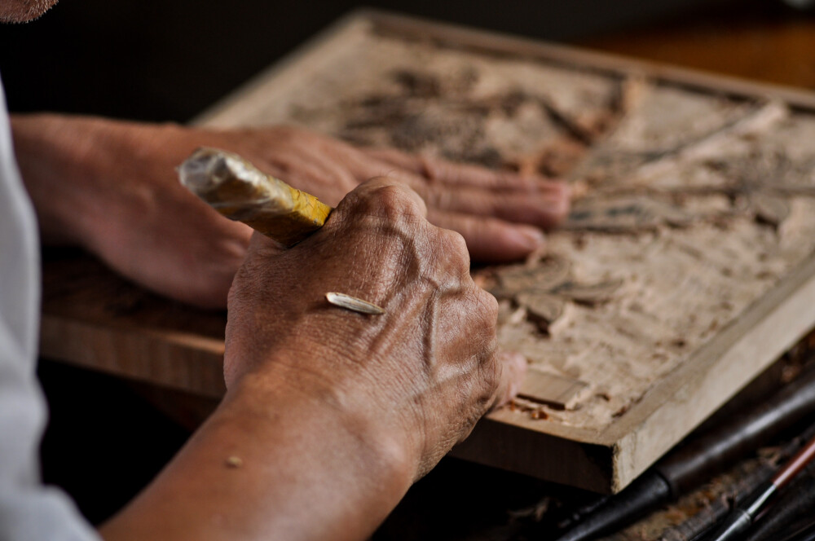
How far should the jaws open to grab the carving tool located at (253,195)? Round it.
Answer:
2 centimetres
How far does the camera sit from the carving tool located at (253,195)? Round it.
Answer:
57 centimetres
